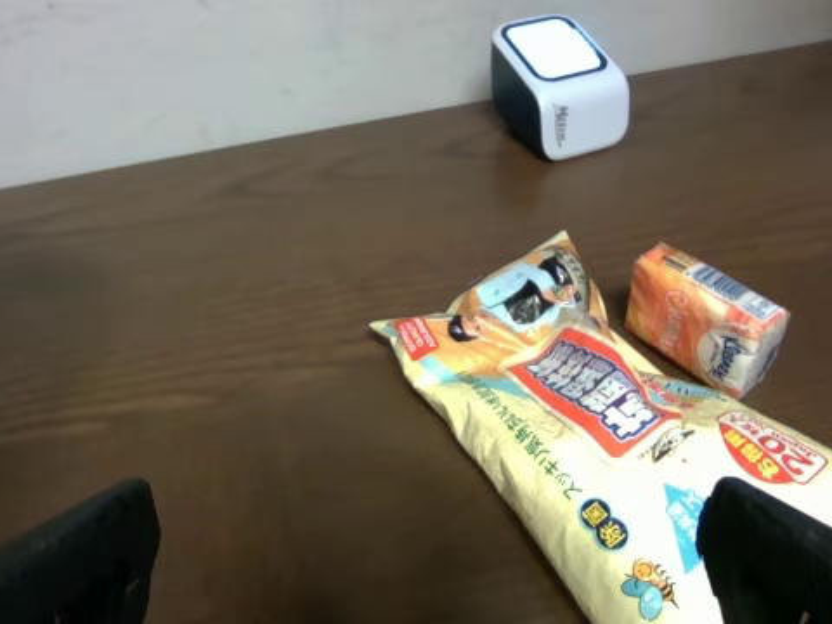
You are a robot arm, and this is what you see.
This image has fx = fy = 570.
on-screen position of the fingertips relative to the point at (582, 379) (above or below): Below.
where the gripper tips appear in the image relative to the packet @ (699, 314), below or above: Below.
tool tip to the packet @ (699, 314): 22.8 cm.
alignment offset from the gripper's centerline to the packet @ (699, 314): Right: 13.7 cm, down: 4.9 cm.
